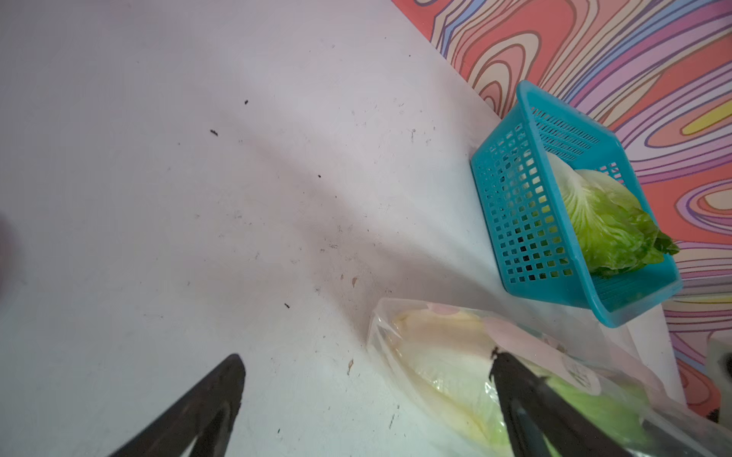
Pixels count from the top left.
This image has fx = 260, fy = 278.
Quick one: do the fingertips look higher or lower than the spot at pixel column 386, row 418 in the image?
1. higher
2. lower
1. higher

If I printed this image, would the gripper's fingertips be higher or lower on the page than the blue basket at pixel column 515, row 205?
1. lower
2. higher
1. lower

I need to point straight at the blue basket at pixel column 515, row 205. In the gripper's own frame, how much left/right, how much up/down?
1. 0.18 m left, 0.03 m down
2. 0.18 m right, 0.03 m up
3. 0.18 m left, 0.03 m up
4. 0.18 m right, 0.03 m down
4. 0.18 m right, 0.03 m down

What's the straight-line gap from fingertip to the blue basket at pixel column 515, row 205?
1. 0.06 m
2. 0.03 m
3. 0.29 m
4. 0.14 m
3. 0.29 m

